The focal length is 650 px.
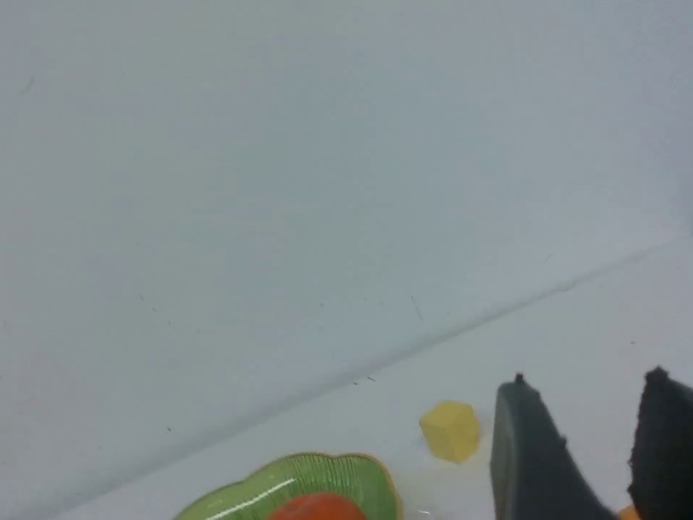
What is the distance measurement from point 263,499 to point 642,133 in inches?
22.95

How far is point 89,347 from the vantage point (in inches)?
26.95

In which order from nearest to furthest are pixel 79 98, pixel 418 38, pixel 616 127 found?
pixel 79 98, pixel 418 38, pixel 616 127

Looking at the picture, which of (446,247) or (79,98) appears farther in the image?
(446,247)

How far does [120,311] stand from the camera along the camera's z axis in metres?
0.682

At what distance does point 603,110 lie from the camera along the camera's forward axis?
753mm

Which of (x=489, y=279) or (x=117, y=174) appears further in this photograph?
(x=489, y=279)

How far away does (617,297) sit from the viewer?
70.8 centimetres

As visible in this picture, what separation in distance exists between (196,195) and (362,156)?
0.178 meters

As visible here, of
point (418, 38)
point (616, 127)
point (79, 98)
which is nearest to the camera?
point (79, 98)

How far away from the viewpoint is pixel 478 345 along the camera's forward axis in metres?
0.741

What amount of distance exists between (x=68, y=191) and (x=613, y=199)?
1.977ft

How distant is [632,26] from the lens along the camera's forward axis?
2.418 ft

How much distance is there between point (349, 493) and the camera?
1.688ft

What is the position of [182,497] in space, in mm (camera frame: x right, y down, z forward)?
(-169, 244, 668)

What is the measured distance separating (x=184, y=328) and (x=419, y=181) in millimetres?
301

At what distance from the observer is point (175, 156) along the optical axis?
652 mm

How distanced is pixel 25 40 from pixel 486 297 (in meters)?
0.548

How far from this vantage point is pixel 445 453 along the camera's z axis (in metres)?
0.550

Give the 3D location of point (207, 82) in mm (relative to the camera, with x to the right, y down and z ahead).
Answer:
(-136, -173, 642)

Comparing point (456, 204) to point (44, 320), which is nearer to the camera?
point (44, 320)

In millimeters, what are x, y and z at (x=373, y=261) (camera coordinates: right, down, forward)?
(30, 2, 732)

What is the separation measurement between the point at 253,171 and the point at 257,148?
0.024m
